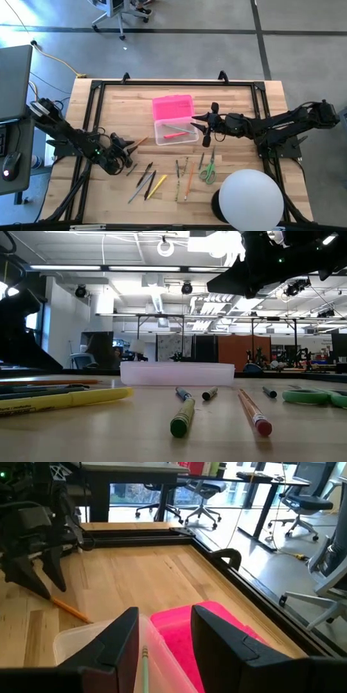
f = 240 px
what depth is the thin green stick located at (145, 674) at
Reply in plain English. It's 30.5cm away.
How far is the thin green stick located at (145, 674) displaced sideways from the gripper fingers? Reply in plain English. My estimate is 0.4cm to the left.
